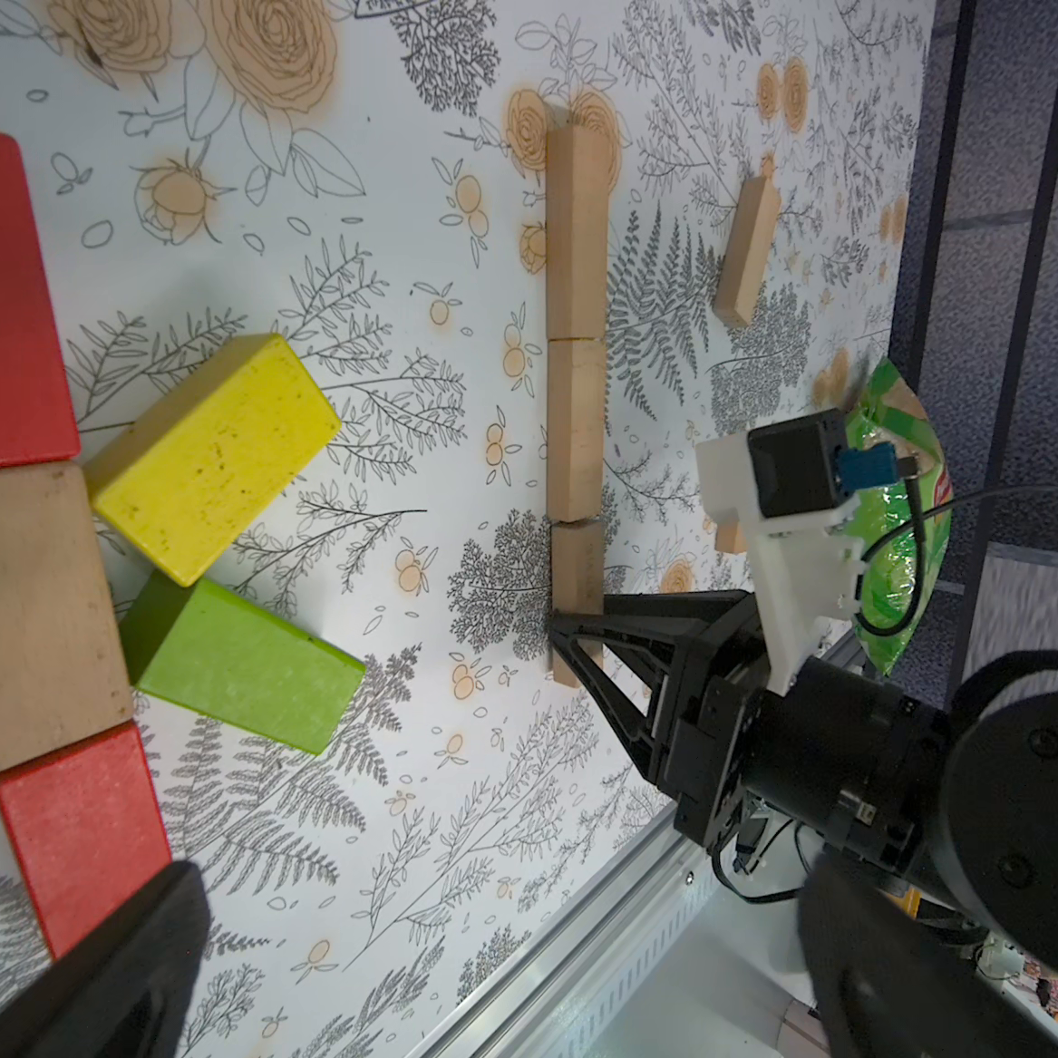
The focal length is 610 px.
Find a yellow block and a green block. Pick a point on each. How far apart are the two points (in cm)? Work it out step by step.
Yellow block: pixel (198, 466), depth ≈ 14.8 cm
Green block: pixel (216, 655), depth ≈ 15.9 cm
Difference across the image ≈ 4.5 cm
Depth difference = 15.9 - 14.8 = 1.1 cm
Straight-line distance = √(difference across the image² + depth difference²) = √(4.5² + 1.1²) = 4.6 cm
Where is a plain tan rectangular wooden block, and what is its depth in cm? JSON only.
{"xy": [4, 527], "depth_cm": 12.4}
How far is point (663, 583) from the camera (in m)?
0.38
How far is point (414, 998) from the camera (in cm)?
28.0
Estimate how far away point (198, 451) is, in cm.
14.7
